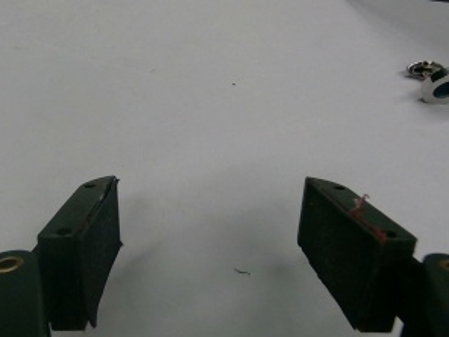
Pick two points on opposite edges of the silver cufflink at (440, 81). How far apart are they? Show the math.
True span ~ 1.6 cm
Endpoints: (440, 66), (440, 102)
Span in pixels = 102 - 66 = 36 px
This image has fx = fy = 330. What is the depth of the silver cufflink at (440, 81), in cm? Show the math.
Distance = focal length * true span / span in pixels = 330 * 1.6 / 36 = 14.7 cm
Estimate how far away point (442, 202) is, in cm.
12.3
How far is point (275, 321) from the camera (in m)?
0.102
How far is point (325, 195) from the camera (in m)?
0.083
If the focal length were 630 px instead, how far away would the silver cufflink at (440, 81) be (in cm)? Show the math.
Distance = focal length * true span / span in pixels = 630 * 1.6 / 36 = 28.0 cm
